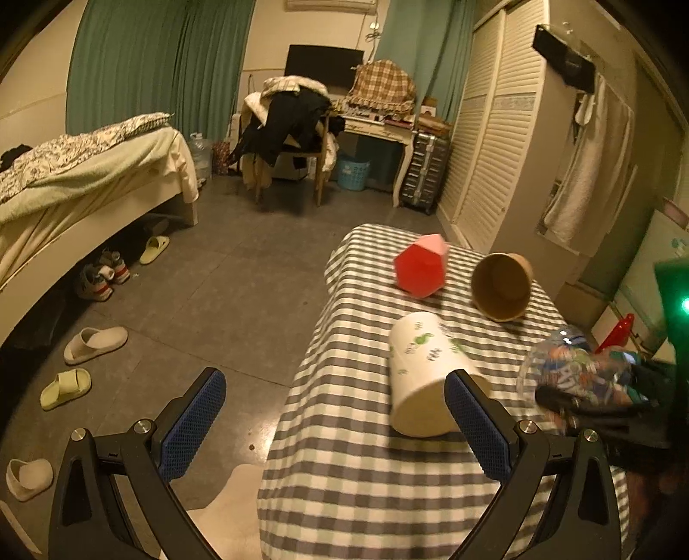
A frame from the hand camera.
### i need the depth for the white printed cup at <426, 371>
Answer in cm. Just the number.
14.8

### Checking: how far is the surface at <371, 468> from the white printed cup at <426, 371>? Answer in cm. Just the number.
7.6

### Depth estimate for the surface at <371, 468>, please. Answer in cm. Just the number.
14.8

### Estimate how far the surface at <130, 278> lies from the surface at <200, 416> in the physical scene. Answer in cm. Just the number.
124.3

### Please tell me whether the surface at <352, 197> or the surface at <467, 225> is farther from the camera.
surface at <352, 197>

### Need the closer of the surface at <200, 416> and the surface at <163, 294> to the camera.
surface at <200, 416>

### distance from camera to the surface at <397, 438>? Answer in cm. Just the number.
16.8

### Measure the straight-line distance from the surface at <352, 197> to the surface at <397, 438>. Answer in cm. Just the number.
222.1

